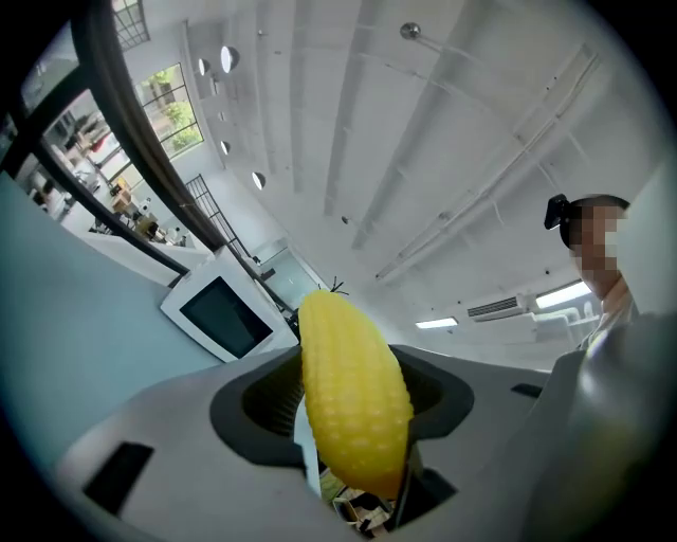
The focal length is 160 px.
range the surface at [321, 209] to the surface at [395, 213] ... 283 cm
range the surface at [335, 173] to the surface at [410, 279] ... 320 cm
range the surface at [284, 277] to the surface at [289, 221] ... 212 cm
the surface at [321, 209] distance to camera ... 507 cm
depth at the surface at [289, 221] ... 495 cm
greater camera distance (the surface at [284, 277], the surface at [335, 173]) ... The surface at [284, 277]
